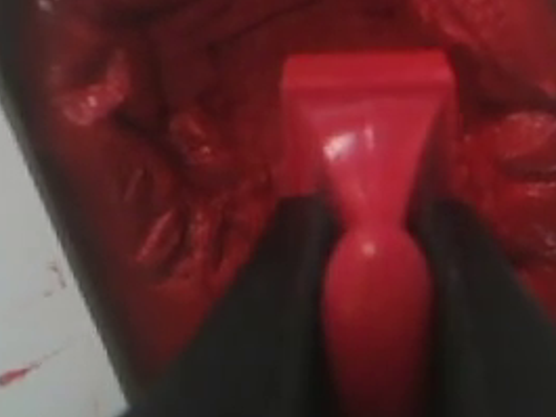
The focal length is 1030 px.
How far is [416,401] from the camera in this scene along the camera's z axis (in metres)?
0.105

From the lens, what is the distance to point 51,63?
0.504ft

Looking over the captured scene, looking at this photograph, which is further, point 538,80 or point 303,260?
point 538,80

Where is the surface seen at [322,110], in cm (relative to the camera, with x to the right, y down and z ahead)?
(0.5, -1.1, 11.5)

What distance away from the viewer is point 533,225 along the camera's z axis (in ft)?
0.540

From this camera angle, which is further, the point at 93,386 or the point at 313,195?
the point at 93,386

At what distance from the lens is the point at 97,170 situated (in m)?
0.158

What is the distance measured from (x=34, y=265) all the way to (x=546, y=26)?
3.57 inches

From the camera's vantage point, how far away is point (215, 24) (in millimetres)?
160

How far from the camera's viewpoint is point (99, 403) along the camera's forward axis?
0.181 metres

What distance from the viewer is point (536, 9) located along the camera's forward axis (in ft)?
0.505

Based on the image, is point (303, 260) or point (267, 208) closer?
point (303, 260)

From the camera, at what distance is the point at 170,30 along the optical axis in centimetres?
15.7

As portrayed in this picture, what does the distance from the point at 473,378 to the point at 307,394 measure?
0.051 feet

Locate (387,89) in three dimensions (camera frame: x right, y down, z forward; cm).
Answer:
(1.2, -1.3, 11.4)

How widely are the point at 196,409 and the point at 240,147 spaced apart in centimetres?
8.7

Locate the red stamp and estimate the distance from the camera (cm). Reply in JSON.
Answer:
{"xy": [364, 135], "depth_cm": 11.2}
